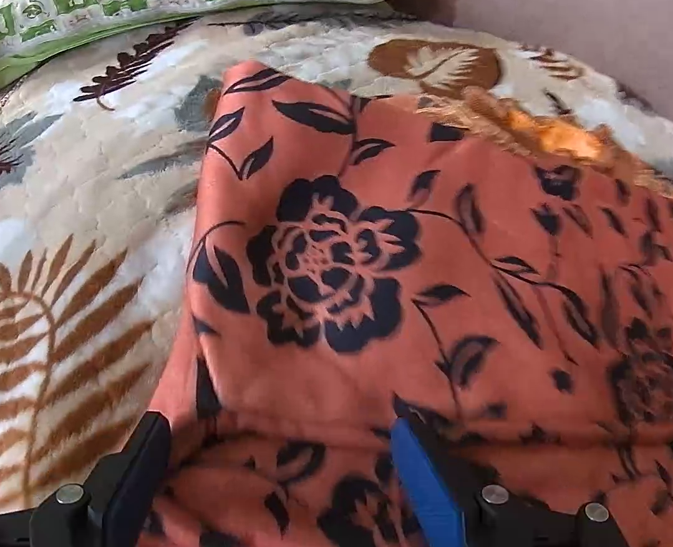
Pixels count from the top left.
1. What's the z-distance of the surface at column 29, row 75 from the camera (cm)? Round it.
28
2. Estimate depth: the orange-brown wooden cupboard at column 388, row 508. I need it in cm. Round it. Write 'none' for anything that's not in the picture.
none
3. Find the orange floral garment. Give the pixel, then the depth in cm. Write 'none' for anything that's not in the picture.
column 404, row 277, 15 centimeters
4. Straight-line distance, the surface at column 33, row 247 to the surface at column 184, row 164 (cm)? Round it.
10
